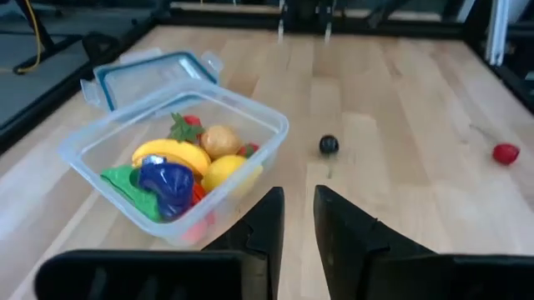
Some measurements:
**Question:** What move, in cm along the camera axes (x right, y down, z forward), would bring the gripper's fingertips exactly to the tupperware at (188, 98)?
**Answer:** (-12.2, -9.3, 26.1)

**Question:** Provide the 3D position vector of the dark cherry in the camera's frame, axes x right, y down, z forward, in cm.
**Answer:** (7.3, -1.0, 32.9)

